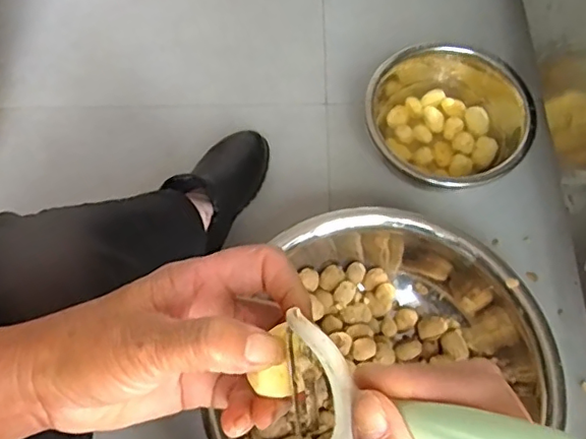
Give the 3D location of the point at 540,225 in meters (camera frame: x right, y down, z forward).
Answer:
(0.365, 0.008, 0.852)

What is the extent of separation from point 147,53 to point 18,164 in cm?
27.3

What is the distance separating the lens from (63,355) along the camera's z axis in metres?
0.257

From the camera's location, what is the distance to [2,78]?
37.80 inches

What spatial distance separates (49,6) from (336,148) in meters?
0.584

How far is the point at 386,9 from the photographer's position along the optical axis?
99.3 cm

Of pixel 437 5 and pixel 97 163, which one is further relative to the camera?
pixel 437 5

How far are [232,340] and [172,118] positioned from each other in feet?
2.355

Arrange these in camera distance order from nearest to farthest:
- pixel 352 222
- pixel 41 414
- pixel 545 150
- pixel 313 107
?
pixel 41 414, pixel 352 222, pixel 545 150, pixel 313 107

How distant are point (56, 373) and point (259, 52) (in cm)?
79.3

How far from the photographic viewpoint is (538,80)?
2.839 ft

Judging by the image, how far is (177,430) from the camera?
0.741 meters

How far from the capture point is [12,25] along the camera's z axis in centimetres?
101.5

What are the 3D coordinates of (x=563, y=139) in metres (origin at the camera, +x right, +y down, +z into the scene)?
(0.396, -0.117, 0.848)

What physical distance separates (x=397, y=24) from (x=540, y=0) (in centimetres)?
28.6

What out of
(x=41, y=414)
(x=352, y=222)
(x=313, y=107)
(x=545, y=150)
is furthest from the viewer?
(x=313, y=107)

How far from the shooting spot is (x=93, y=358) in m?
0.254

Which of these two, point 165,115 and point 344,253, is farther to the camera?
point 165,115

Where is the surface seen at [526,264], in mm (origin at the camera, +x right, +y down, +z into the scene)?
(331, 64, 818)

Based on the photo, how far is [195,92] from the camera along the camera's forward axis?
935 mm

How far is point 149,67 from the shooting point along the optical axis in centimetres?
95.6

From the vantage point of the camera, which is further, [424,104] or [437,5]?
[437,5]

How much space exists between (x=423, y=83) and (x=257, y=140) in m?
0.268
